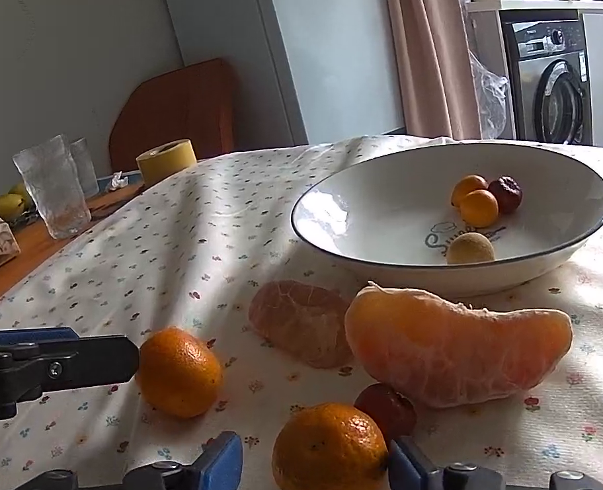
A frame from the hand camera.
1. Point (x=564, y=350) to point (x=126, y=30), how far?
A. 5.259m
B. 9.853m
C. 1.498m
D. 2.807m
C
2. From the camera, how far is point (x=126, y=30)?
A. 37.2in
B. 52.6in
B
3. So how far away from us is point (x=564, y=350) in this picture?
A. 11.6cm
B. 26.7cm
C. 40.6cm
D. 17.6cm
D
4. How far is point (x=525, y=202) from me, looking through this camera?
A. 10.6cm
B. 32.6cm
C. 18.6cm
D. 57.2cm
B
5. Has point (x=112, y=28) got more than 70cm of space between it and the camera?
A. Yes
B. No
A
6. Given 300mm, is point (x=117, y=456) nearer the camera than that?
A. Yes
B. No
A
